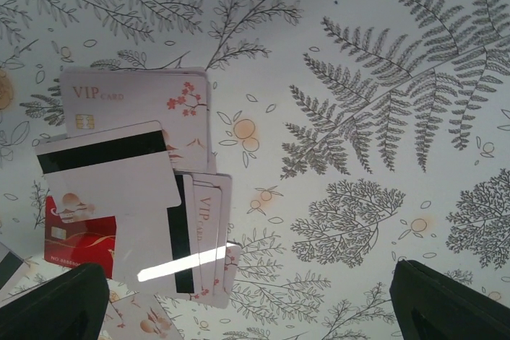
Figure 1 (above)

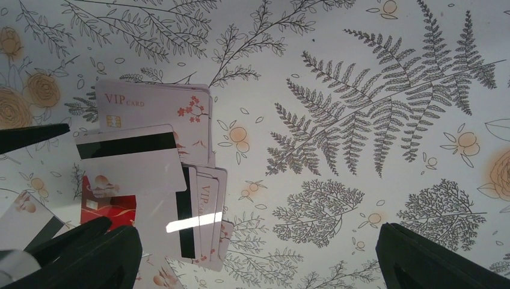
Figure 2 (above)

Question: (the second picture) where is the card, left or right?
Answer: left

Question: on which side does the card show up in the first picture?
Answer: left

